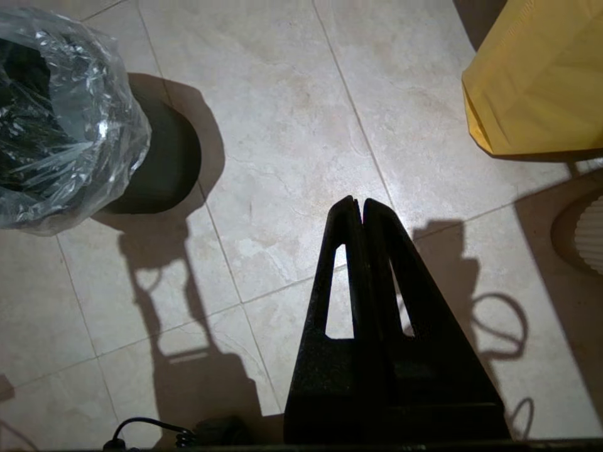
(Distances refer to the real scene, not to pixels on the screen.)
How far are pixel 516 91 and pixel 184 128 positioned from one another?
0.512 metres

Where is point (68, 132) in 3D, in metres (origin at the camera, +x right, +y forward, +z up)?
(-0.296, 0.536, 0.119)

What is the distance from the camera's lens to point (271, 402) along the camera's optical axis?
70.1 centimetres

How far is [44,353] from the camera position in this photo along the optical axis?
80.9 cm

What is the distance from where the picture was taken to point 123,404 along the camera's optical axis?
76.8 centimetres

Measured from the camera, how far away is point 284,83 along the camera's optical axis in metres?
0.702

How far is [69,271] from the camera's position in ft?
2.621

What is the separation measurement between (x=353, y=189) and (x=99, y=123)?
0.378 metres

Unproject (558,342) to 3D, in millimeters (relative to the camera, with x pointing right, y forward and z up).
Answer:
(400, 597, -182)

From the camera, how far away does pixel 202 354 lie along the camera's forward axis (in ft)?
2.401

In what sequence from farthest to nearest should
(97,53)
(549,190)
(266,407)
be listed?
(266,407), (549,190), (97,53)

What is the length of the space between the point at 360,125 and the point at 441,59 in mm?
166

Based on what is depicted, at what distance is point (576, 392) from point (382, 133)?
1.671ft

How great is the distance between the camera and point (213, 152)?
0.733 m

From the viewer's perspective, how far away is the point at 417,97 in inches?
25.46

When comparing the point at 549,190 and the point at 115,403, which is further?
the point at 115,403

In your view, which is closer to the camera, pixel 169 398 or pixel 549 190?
pixel 549 190

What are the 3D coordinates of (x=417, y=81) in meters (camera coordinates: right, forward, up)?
(0.188, 0.647, 0.236)

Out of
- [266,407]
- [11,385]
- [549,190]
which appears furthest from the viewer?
[11,385]

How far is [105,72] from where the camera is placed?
465 mm

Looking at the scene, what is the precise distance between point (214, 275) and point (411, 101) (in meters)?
0.449

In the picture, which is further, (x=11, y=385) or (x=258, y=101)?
(x=11, y=385)

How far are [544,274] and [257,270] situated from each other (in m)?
0.465
